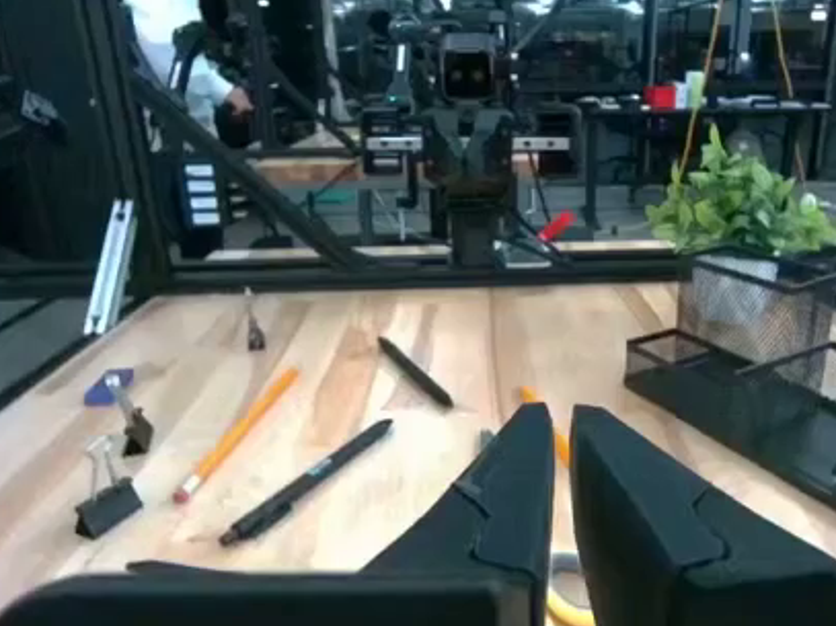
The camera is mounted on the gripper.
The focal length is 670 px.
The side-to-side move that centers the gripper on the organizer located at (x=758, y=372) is 14.9 cm right.
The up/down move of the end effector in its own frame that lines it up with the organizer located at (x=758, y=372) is 12.5 cm down.
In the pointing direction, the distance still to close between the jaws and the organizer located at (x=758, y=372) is 29.4 cm.
